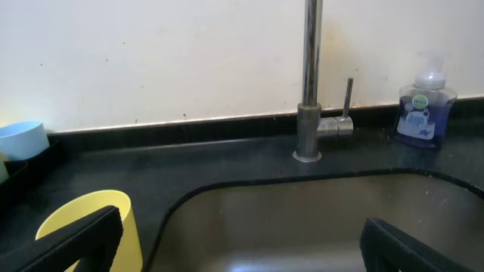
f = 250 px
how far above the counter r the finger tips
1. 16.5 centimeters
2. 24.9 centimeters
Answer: 1
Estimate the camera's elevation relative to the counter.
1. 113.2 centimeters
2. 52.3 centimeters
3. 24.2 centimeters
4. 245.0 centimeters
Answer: 3
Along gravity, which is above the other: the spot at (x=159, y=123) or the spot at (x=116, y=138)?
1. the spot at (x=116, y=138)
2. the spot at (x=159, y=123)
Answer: 2
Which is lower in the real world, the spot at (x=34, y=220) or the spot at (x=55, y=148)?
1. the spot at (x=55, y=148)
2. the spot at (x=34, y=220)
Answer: 2
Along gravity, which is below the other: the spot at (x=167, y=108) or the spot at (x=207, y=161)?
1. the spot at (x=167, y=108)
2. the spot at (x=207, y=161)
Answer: 2
